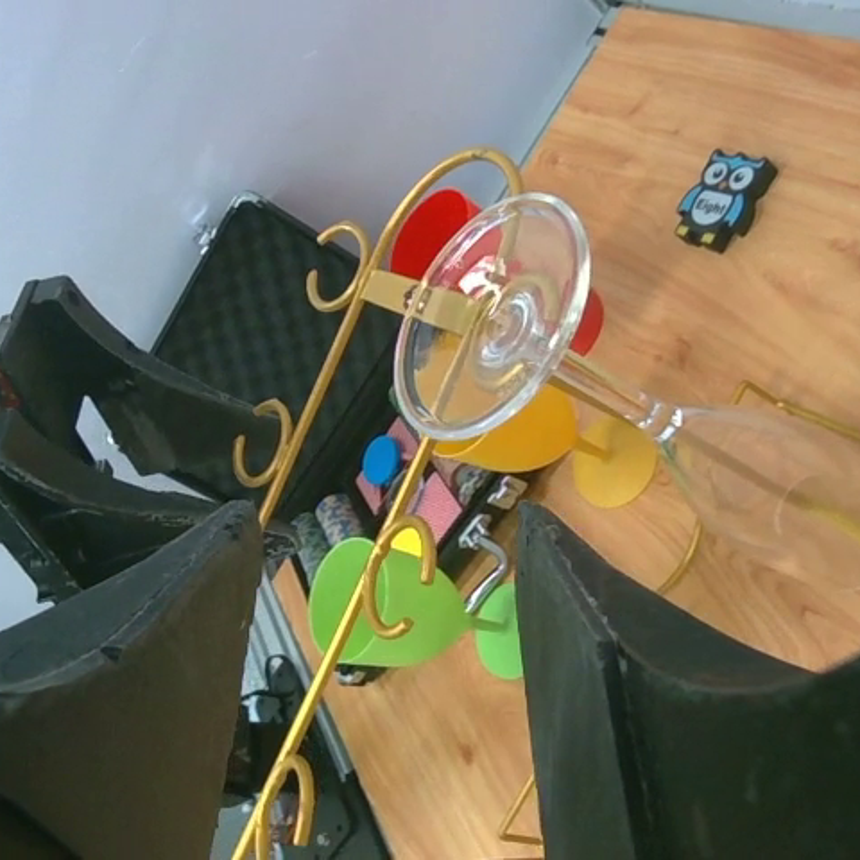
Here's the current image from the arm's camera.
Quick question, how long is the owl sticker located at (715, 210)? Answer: 2.8 inches
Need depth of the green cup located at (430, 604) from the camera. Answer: 19.9 inches
